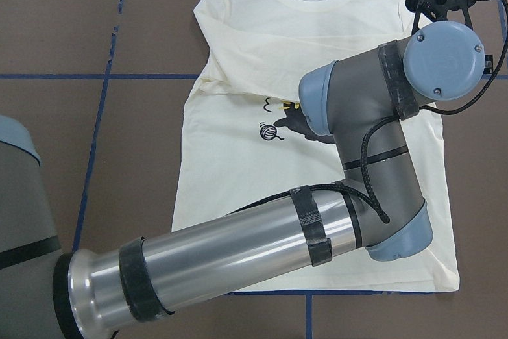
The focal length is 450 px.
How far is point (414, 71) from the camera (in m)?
0.432
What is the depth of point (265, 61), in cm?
90.3
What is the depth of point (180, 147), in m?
0.847
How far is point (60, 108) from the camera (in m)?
0.867
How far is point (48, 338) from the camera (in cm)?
39.5
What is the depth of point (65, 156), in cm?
83.2
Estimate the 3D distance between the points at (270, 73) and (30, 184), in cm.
51.8
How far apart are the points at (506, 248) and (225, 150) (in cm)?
53.0
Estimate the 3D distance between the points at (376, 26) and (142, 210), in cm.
57.3
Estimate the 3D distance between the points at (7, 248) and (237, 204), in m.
0.427
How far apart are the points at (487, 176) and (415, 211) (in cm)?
41.5
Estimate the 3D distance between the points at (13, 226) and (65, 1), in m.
0.708
